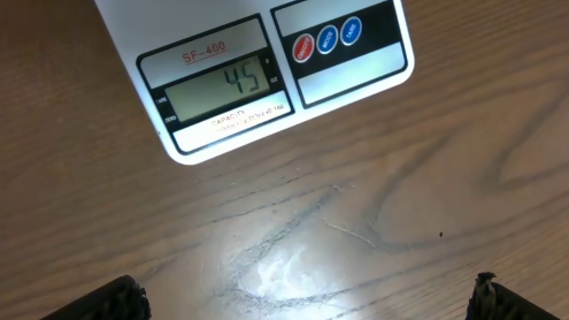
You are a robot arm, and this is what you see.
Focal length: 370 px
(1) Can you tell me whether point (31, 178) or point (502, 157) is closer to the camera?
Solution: Looks like point (31, 178).
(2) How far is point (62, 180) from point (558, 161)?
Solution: Close to 32.4 centimetres.
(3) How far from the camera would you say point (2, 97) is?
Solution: 20.6 centimetres from the camera.
